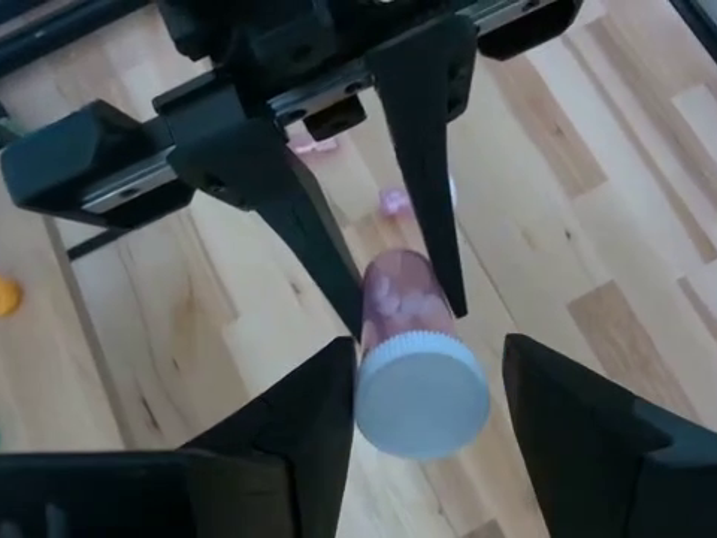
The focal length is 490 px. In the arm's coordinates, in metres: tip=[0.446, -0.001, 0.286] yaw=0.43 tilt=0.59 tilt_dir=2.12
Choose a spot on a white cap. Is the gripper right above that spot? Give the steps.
White cap: at (423, 392)
Going straight down, the gripper lands at: (430, 358)
Gap right in the image ≈ -0.002 m
Gap up in the image ≈ -0.007 m
Image right, in the arm's axes = (cos(yaw), sin(yaw)) = (cos(0.43), sin(0.43)) = (0.909, 0.417)
Image up, in the arm's axes = (-sin(yaw), cos(yaw)) = (-0.417, 0.909)
Move = gap right · image right + gap up · image up = -0.002 · (0.909, 0.417) + (-0.007) · (-0.417, 0.909) = (0.001, -0.007) m
Target = tip + move = (0.446, -0.001) + (0.001, -0.007) = (0.447, -0.008) m
Length of the move = √(0.001² + (-0.007)²) = 0.007 m
Lined up (within 0.02 m)? 0.007 < 0.02, so yes
